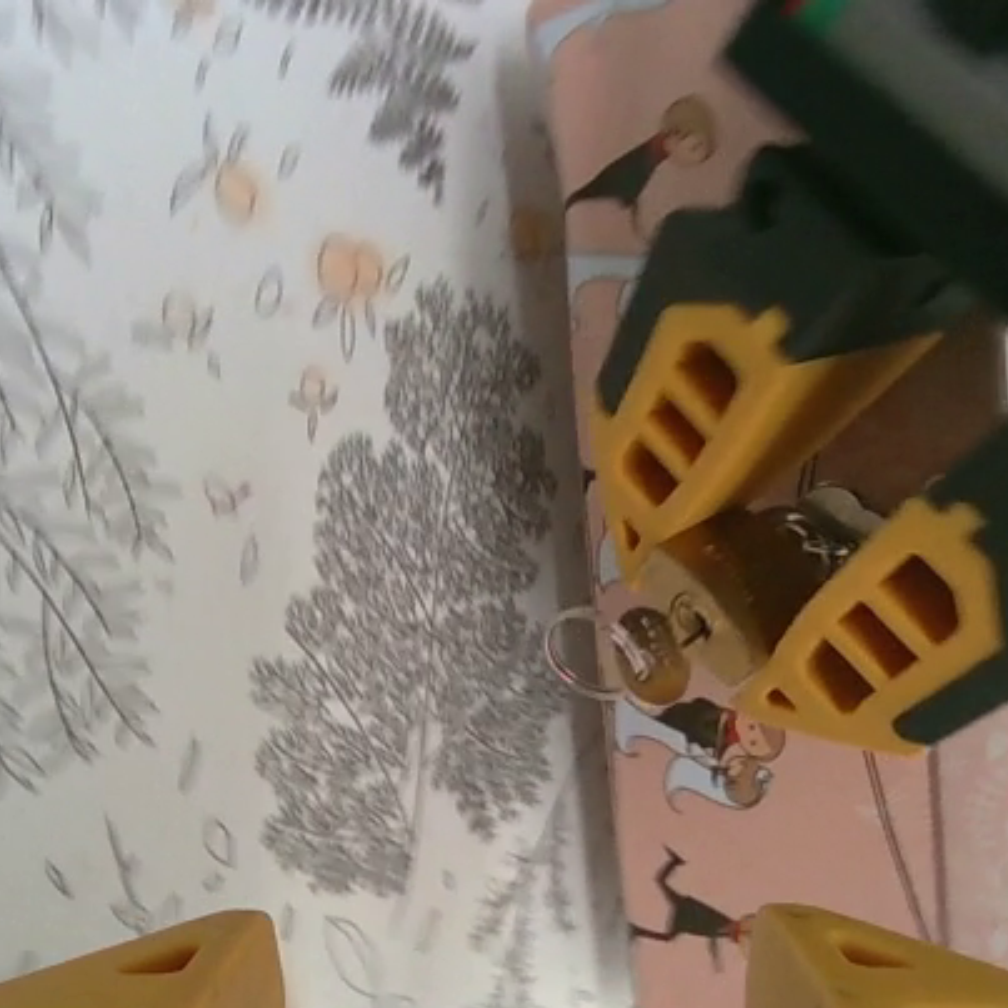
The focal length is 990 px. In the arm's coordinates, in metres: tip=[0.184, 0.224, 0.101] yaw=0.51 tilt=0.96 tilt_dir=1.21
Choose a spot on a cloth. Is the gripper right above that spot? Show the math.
Cloth: pixel (146, 549)
Spot straight below the gripper: (95, 858)
Offset right in the picture: about 0.005 m
Offset up in the picture: about 0.050 m
Picture right, in the arm's axes = (cos(yaw), sin(yaw)) = (cos(0.51), sin(0.51)) = (0.873, 0.488)
Picture up, in the arm's axes = (-sin(yaw), cos(yaw)) = (-0.488, 0.873)
Move = offset right * picture right + offset up * picture up = 0.005 * (0.873, 0.488) + 0.050 * (-0.488, 0.873) = (-0.020, 0.046) m
New position = tip + move = (0.184, 0.224) + (-0.020, 0.046) = (0.164, 0.270) m
Length of the move = sqrt((-0.020)^2 + 0.046^2) = 0.050 m
Lined up (within 0.02 m)? 0.050 >= 0.02, so no
